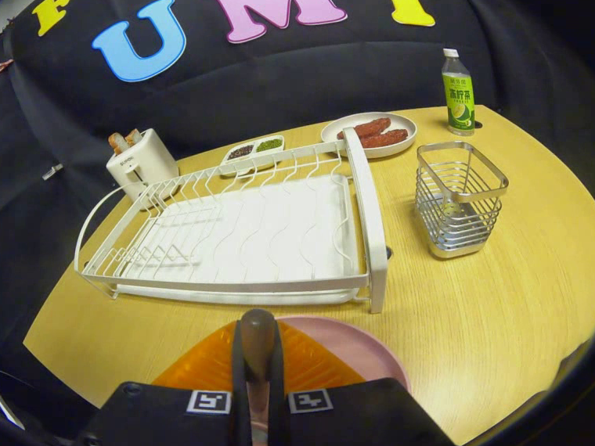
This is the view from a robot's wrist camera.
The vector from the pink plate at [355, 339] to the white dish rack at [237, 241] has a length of 22.8 centimetres.
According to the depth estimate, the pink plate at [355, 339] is 20.0 centimetres from the camera.
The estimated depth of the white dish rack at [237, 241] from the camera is 35.9 centimetres.
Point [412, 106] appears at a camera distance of 64.1 centimetres.
